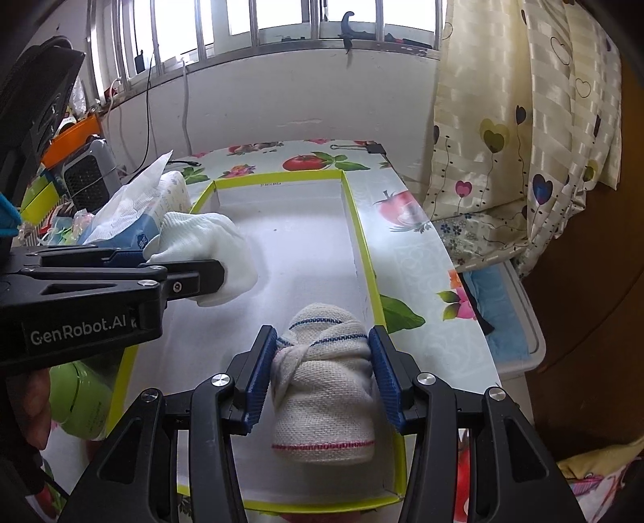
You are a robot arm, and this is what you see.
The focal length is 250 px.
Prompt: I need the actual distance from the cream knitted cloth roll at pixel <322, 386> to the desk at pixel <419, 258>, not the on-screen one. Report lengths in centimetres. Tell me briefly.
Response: I get 14.9 centimeters.

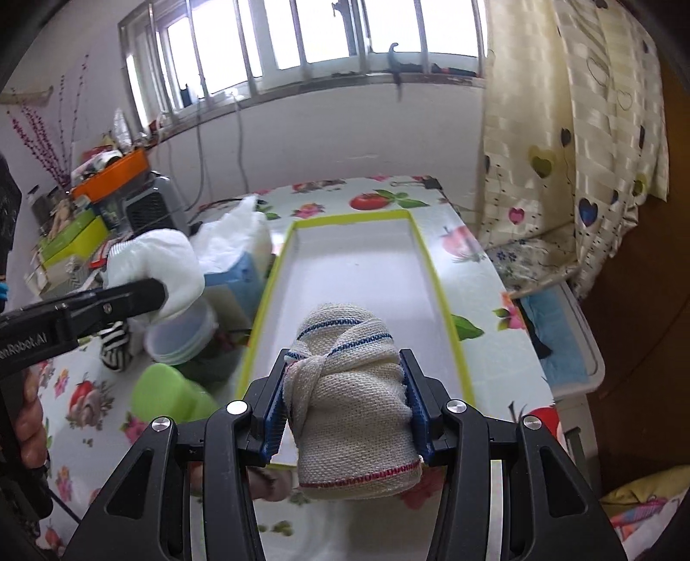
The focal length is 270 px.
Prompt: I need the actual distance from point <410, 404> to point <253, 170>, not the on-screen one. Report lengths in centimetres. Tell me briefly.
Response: I get 70.6 centimeters.

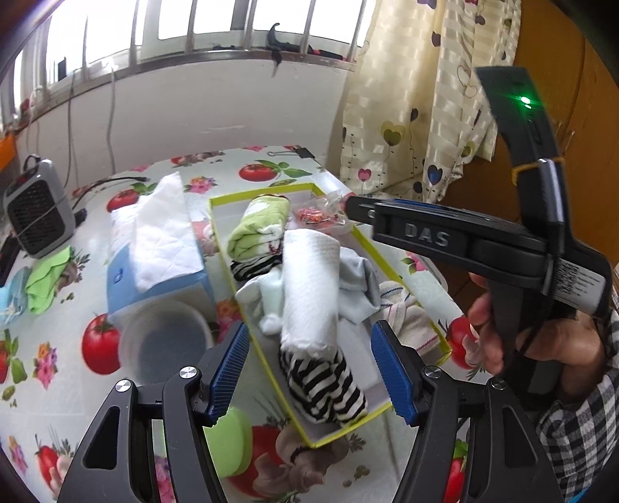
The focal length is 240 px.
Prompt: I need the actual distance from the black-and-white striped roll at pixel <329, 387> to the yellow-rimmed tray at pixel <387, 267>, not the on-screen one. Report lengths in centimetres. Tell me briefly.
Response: I get 14.3 centimeters.

